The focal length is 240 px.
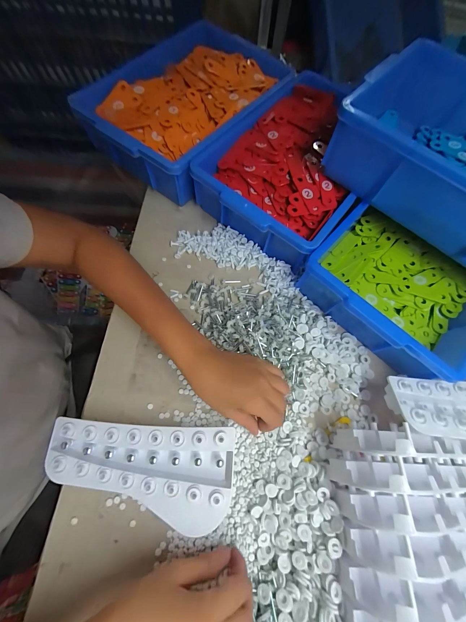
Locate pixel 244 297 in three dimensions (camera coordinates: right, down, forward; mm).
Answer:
(20, -23, 413)

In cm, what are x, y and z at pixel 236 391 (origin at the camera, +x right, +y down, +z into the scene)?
(0.4, 9.3, 27.7)

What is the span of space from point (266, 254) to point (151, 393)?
29.6 cm

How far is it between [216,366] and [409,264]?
0.361m

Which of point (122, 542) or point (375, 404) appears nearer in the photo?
point (122, 542)

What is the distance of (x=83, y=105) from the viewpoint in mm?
394

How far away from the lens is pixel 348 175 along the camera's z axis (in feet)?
1.210

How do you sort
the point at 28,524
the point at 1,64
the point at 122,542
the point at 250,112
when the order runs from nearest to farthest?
the point at 122,542
the point at 28,524
the point at 250,112
the point at 1,64

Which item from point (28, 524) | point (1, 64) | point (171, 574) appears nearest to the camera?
point (171, 574)

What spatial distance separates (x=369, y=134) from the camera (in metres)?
0.294

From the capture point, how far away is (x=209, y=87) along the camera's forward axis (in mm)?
449

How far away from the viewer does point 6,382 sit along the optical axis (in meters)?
0.277

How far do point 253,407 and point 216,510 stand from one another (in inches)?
5.23

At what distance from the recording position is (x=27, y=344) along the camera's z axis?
307 mm

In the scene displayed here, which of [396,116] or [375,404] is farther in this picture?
[396,116]

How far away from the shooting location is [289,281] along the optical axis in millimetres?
419

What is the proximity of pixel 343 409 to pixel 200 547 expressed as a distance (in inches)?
10.23

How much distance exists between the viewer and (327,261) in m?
0.405

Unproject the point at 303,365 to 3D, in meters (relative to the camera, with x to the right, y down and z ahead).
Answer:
(0.105, 0.082, 0.360)

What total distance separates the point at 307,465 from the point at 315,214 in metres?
0.367

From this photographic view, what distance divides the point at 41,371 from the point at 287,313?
1.194 feet

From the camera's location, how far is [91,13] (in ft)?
1.915

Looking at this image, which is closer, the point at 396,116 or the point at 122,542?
the point at 122,542
